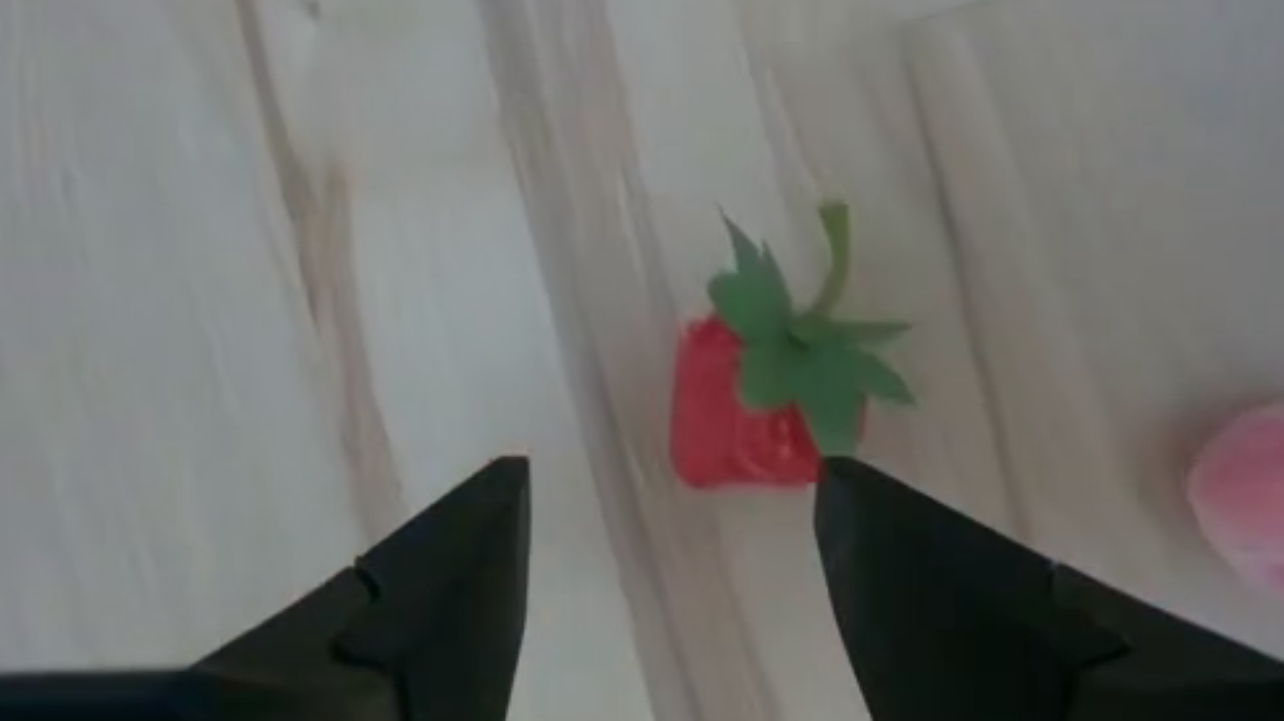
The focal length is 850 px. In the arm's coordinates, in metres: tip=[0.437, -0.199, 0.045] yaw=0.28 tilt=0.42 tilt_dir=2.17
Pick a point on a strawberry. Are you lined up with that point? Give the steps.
Strawberry: pixel (763, 407)
Where the gripper would land: (694, 473)
Offset right in the picture ~ 0.011 m
Offset up in the picture ~ 0.012 m
Picture right, in the arm's axes = (cos(yaw), sin(yaw)) = (cos(0.28), sin(0.28)) = (0.961, 0.276)
Picture up, in the arm's axes = (-sin(yaw), cos(yaw)) = (-0.276, 0.961)
Move = offset right * picture right + offset up * picture up = 0.011 * (0.961, 0.276) + 0.012 * (-0.276, 0.961) = (0.007, 0.015) m
Target = tip + move = (0.437, -0.199) + (0.007, 0.015) = (0.444, -0.184) m
Length of the move = sqrt(0.007**2 + 0.015**2) = 0.017 m
Lined up (within 0.02 m)? 0.017 < 0.02, so yes
